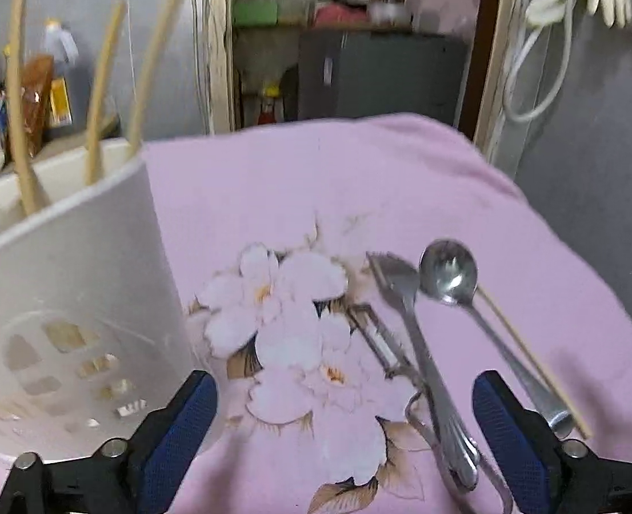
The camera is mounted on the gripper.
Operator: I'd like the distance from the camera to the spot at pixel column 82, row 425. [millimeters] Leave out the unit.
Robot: 102
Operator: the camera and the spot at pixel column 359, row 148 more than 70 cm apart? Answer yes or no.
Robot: No.
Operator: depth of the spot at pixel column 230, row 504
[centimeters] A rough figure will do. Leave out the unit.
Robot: 12
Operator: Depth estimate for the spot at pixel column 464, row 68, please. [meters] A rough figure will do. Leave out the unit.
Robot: 1.10
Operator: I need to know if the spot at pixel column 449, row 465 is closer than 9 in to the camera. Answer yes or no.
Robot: Yes.
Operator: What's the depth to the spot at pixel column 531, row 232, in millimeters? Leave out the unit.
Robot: 284
